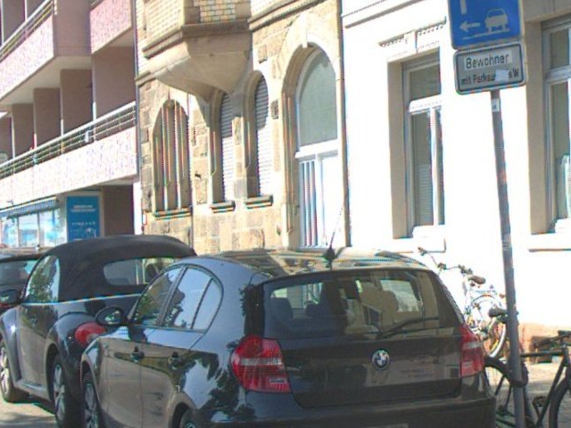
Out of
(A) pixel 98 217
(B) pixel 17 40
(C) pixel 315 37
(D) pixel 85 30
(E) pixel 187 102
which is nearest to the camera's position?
(C) pixel 315 37

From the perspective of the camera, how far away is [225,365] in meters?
7.31

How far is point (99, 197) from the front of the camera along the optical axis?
37.8m

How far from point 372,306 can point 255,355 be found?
3.25 feet

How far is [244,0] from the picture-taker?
72.4ft

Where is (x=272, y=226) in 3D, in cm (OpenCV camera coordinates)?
(-18, 18, 2155)

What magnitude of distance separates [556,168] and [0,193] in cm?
3699

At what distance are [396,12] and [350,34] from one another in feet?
4.52

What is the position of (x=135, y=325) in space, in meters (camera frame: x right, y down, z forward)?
(-0.98, 0.70, 9.53)

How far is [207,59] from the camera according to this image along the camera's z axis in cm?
2231

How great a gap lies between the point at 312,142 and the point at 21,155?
26.4m

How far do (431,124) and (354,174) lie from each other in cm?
143

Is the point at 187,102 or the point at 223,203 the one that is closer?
the point at 223,203

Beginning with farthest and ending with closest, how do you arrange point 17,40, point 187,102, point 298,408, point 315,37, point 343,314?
point 17,40, point 187,102, point 315,37, point 343,314, point 298,408

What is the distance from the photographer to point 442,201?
659 inches

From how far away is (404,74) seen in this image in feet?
57.2

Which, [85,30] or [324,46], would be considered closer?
[324,46]

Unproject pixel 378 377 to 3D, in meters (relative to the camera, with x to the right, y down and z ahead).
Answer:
(0.48, 0.81, 7.41)

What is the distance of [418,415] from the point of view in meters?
7.46

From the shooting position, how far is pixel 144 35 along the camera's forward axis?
28520 mm

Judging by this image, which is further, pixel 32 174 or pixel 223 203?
pixel 32 174

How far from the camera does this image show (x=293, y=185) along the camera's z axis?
20.8 m

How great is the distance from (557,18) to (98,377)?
6304 mm
